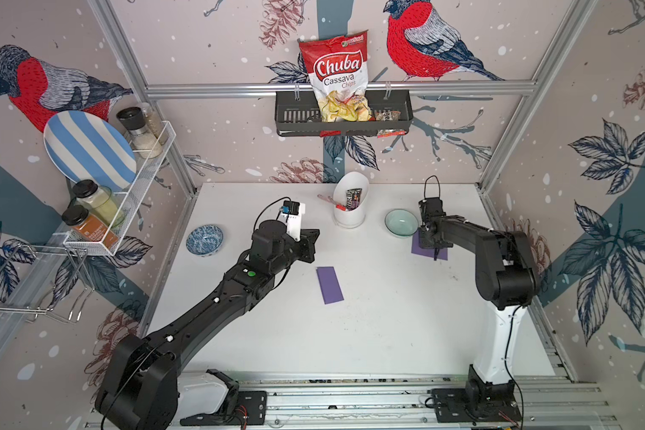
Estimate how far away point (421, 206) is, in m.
0.912
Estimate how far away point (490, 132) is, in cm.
111.2
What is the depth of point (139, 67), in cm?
89.8
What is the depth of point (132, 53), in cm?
86.7
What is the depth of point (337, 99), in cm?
86.4
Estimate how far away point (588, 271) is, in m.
0.800
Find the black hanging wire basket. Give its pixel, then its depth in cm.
(297, 112), 96.1 cm
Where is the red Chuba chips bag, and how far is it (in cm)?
(337, 67), 81.5 cm
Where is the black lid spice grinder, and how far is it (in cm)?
(132, 119), 79.6 cm
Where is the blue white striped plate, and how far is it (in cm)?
(98, 153), 74.6 cm
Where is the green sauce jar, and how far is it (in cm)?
(100, 201), 65.8 cm
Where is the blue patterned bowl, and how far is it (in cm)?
(205, 240), 106.6 cm
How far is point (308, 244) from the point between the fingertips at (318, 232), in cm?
11.1
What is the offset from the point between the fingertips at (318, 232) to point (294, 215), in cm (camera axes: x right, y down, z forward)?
-5.5, -4.7, -10.4
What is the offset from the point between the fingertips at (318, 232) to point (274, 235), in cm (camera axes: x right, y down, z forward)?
-8.7, -0.8, -20.1
